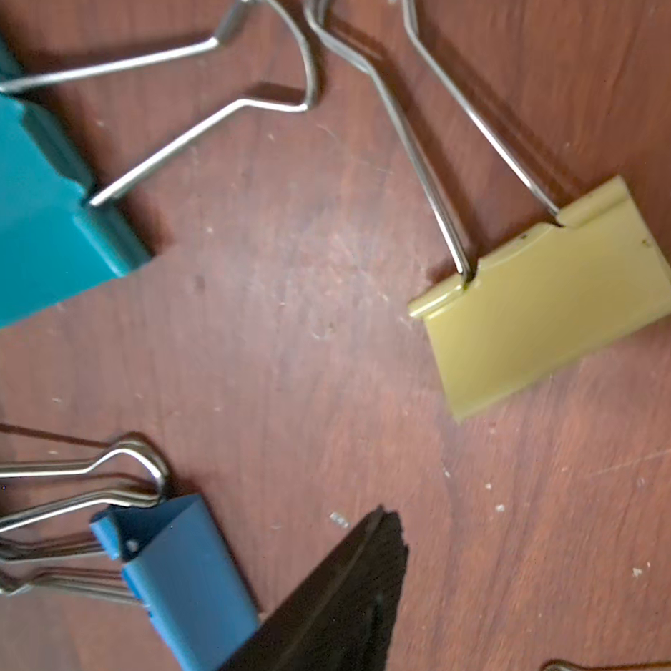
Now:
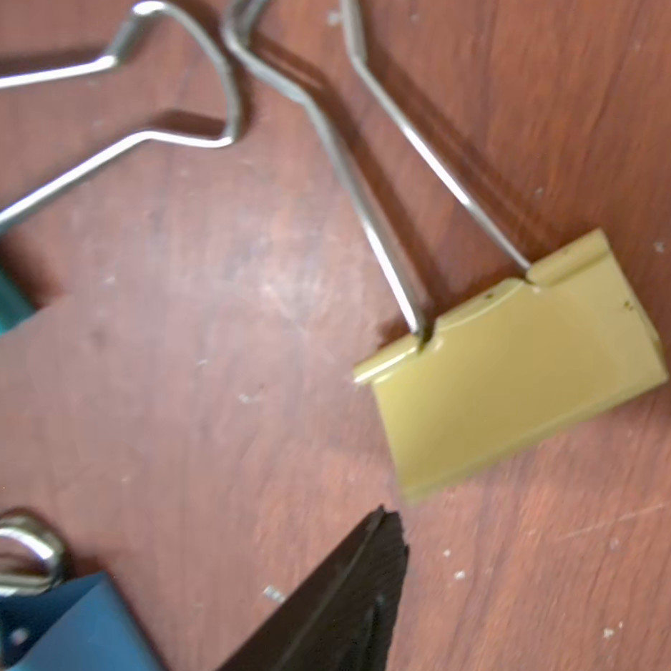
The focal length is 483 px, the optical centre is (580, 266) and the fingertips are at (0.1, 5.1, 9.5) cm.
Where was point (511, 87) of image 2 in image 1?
[541, 52]
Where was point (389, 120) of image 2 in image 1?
[440, 85]
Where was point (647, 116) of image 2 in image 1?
[661, 75]
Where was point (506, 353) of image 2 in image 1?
[539, 288]
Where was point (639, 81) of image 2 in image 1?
[654, 42]
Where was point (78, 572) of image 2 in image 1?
[178, 492]
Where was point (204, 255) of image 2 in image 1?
[285, 208]
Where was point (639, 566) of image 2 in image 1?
[664, 506]
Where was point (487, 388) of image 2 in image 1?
[523, 319]
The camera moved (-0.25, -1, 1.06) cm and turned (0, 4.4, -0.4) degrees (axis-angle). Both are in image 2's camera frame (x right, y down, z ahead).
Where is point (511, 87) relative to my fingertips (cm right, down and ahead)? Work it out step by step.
In image 1: (541, 52)
Lens distortion: small, but non-square pixels can throw off triangulation
Estimated depth ~ 7.7 cm
Right of the camera ~ -1.1 cm
Down from the camera ~ -2.7 cm
From the fingertips = (right, down, depth) - fingertips = (-1.1, -2.7, 7.7) - (0.1, 5.1, 9.5) = (-1.2, -7.8, -1.8) cm
Between the fingers? no
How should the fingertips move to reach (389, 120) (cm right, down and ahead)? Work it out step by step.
In image 1: (440, 85)
Lens distortion: small, but non-square pixels can throw off triangulation
Estimated depth ~ 7.8 cm
Right of the camera = (x - centre x) * depth / focal length = (389 - 580) * 7.8 / 483 = -3.1 cm
Down from the camera = (y - centre y) * depth / focal length = (120 - 266) * 7.8 / 483 = -2.4 cm
From the fingertips = (right, down, depth) - fingertips = (-3.1, -2.4, 7.8) - (0.1, 5.1, 9.5) = (-3.2, -7.5, -1.7) cm
Between the fingers? no
